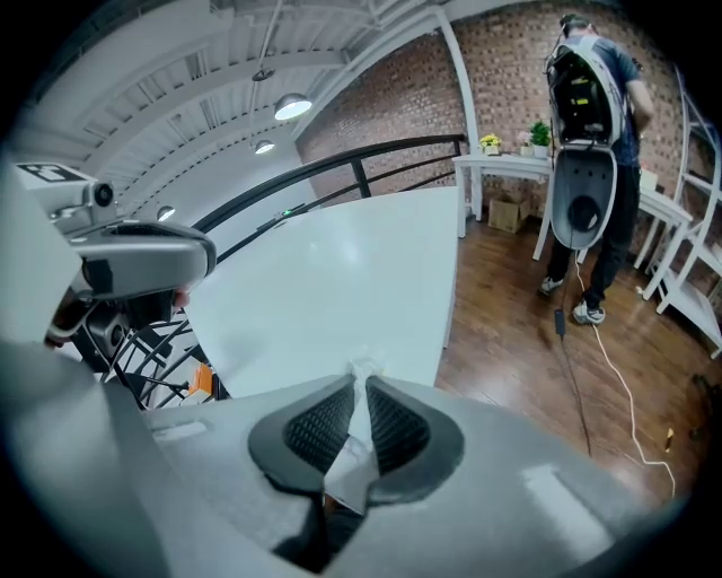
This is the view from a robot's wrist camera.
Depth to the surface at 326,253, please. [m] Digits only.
0.301
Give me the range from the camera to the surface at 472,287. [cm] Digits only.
109.2
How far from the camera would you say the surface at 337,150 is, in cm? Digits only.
318.9
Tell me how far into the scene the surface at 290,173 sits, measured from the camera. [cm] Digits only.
80.9
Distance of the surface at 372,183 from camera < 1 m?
no
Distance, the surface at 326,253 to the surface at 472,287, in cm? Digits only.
115.7
